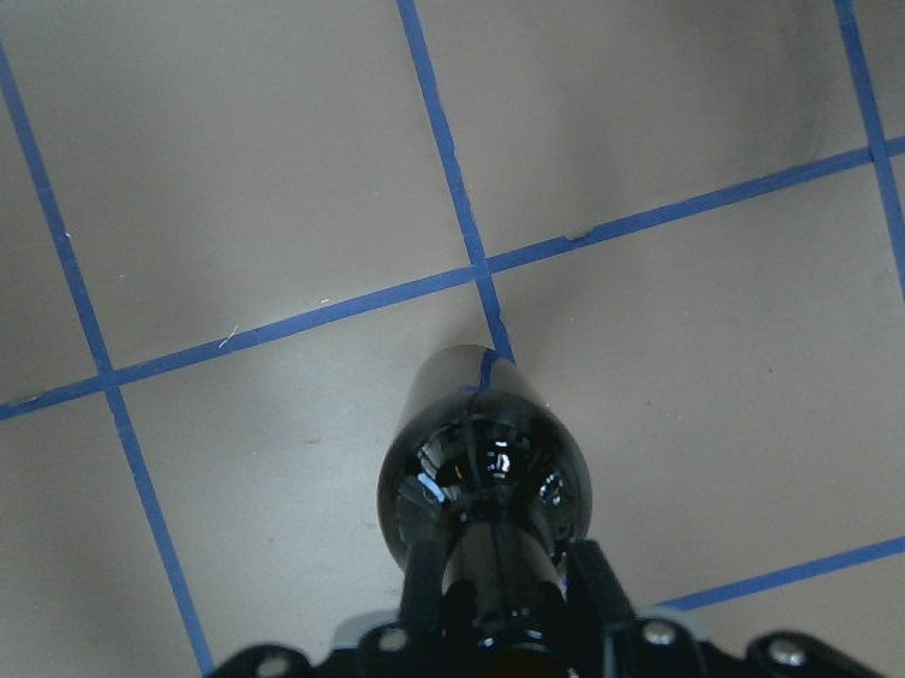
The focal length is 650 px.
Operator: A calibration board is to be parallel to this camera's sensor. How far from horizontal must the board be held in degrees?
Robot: 7 degrees
